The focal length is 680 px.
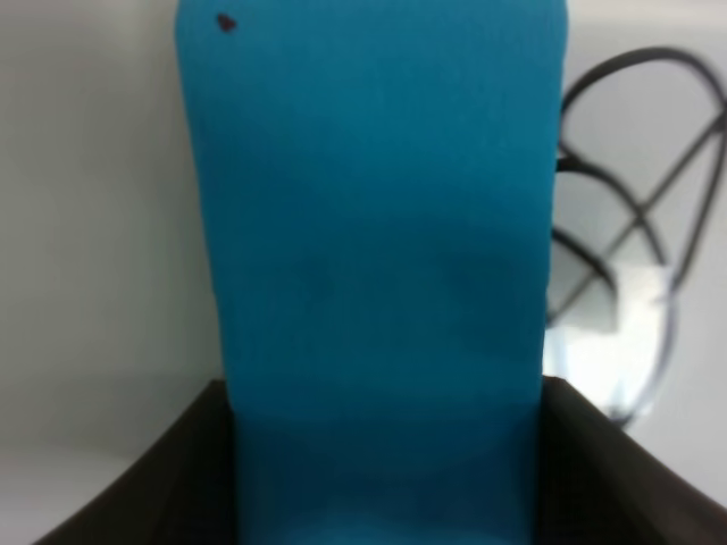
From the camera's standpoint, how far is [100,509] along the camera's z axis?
3.53 inches

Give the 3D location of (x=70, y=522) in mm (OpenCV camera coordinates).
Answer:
(-38, 32, 90)

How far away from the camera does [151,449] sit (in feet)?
0.324

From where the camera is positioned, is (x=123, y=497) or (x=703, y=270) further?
(x=703, y=270)

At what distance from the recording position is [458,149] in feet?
0.327

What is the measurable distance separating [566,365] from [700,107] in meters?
0.053

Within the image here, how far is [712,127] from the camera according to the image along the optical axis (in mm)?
126

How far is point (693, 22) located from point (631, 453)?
0.077 m

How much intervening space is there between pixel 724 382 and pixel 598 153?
5.2cm

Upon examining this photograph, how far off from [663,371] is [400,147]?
74 mm

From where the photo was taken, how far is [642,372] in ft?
0.442

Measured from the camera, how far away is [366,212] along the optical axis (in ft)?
0.335

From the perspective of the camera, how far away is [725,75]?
0.124 meters

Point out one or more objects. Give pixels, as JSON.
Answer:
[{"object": "whiteboard", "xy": [92, 204]}, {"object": "looping black notes", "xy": [642, 209]}, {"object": "teal-blue eraser", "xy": [381, 227]}]

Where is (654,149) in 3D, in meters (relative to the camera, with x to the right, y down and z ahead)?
(0.054, -0.023, 0.126)

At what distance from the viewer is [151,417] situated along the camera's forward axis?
128 millimetres
